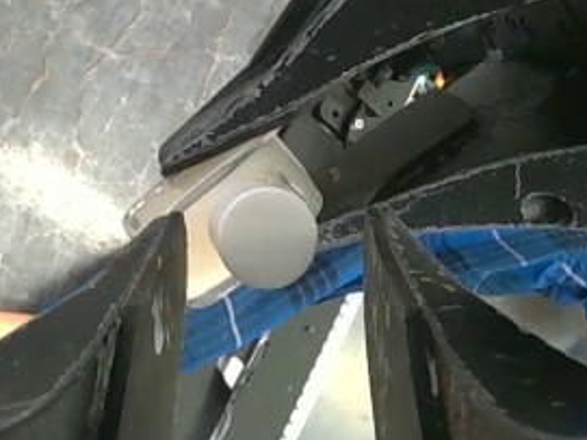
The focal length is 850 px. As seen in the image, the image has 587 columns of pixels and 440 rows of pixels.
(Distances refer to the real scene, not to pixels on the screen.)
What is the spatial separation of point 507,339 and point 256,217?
0.050m

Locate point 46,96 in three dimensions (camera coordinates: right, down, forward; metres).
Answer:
(-0.159, -0.079, 0.539)

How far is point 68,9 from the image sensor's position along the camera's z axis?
1.790ft

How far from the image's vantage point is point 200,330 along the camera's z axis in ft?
1.765

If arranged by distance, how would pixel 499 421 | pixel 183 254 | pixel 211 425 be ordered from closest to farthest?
pixel 499 421, pixel 183 254, pixel 211 425

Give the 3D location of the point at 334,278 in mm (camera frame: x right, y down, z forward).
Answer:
(28, 39, 593)

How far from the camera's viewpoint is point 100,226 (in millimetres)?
562

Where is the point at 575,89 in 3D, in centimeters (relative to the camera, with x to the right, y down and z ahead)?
(5.2, -2.4, 15.4)

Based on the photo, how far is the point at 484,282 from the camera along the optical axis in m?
0.699

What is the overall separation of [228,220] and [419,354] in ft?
0.162

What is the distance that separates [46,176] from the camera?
540 mm

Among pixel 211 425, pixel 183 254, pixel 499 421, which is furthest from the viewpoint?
pixel 211 425

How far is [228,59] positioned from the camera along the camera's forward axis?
0.615 metres

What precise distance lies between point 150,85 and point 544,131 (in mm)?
463

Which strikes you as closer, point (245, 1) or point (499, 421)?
point (499, 421)

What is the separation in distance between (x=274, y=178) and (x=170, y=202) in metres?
0.023

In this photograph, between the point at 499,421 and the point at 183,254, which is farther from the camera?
the point at 183,254

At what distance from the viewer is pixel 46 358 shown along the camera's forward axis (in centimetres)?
8.7

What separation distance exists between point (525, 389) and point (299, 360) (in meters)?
0.578

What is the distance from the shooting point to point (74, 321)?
9.6cm

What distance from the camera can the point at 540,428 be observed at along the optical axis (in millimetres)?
63

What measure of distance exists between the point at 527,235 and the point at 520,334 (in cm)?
63.1
